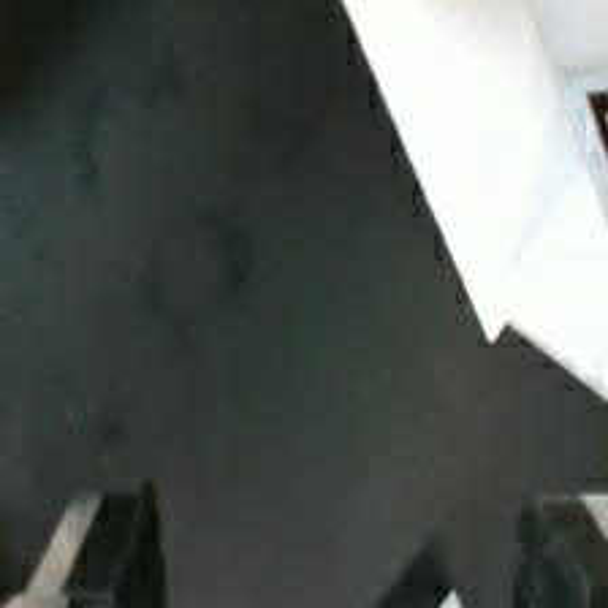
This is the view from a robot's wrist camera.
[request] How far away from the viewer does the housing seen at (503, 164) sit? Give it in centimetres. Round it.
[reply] 17 centimetres
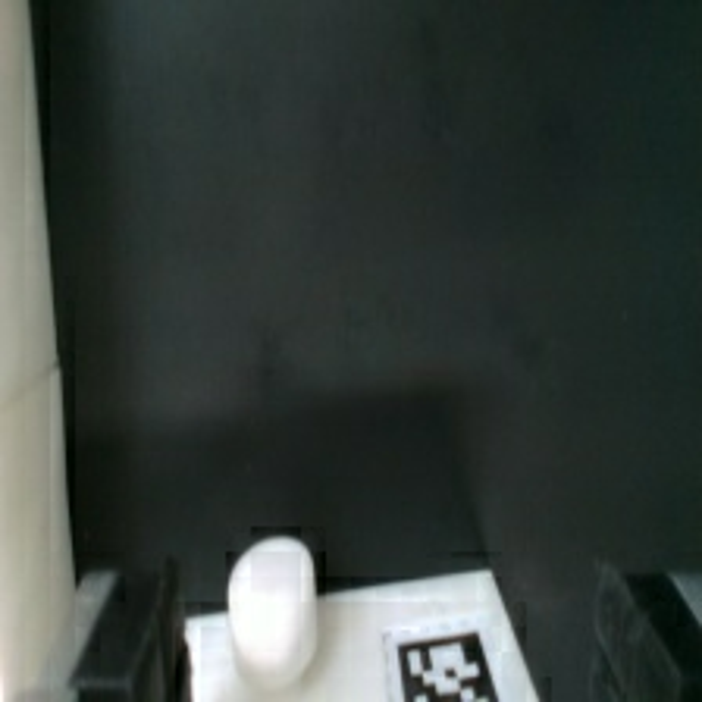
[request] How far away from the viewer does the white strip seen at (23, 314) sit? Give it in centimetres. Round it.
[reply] 11 centimetres
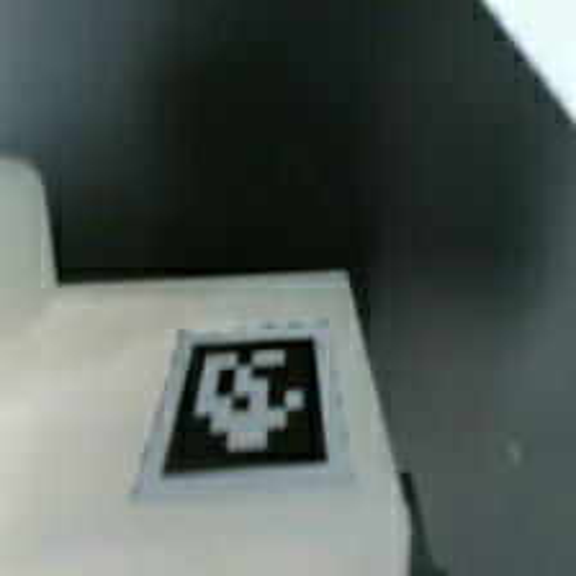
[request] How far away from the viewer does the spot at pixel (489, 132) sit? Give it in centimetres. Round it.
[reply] 9 centimetres
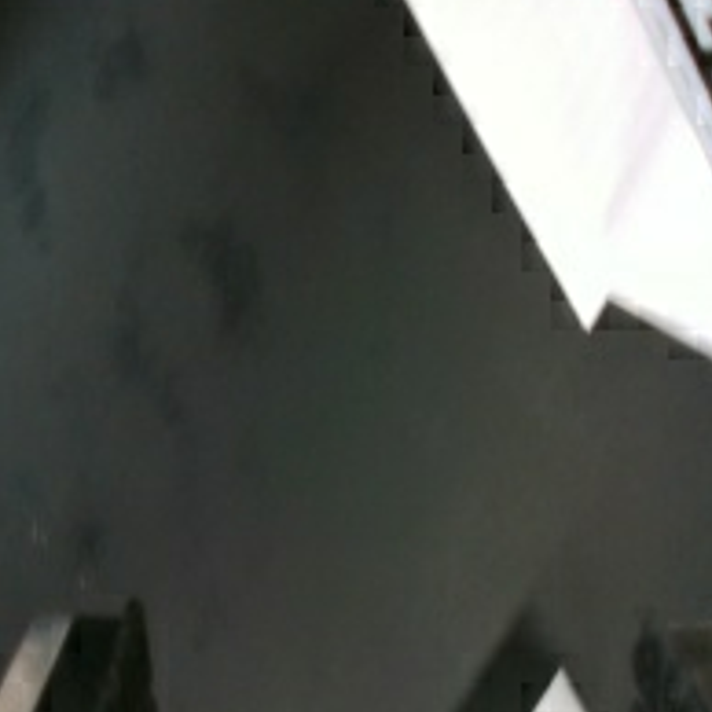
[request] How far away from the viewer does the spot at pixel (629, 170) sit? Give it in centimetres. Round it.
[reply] 17 centimetres
